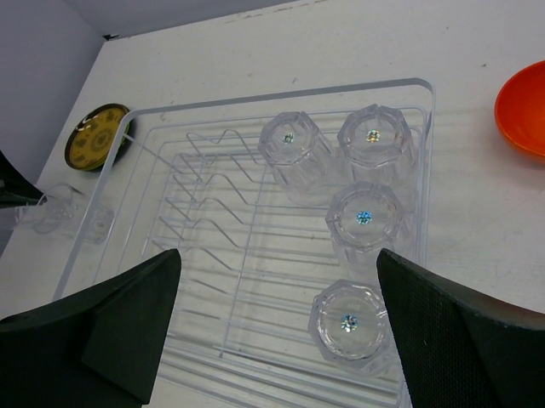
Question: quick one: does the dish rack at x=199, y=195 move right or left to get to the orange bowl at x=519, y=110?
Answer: right

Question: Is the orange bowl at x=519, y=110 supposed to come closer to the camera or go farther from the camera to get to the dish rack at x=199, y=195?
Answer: farther

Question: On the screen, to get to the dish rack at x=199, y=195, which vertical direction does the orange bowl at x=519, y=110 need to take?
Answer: down

